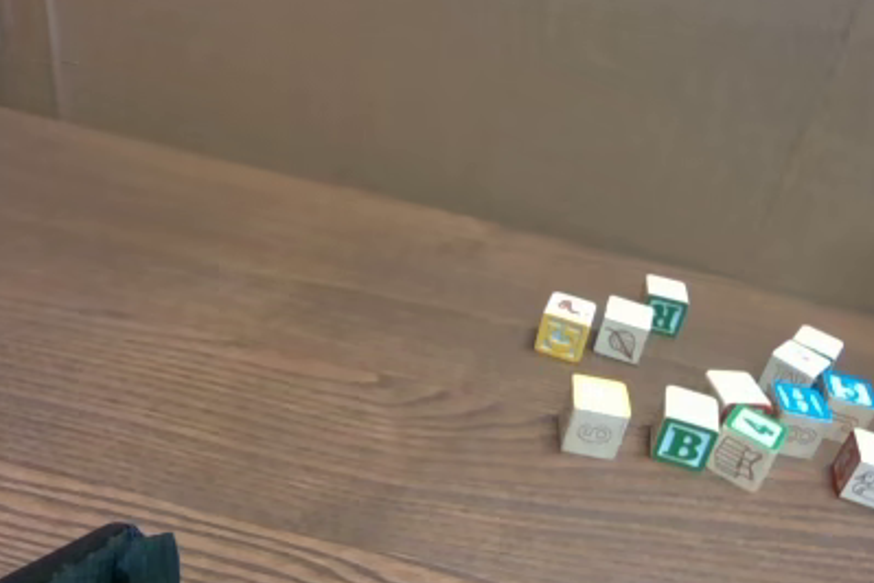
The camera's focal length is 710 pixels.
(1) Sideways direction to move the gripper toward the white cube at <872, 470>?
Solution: right
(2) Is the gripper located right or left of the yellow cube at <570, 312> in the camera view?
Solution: left
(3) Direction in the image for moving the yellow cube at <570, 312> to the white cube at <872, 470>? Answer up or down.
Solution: down
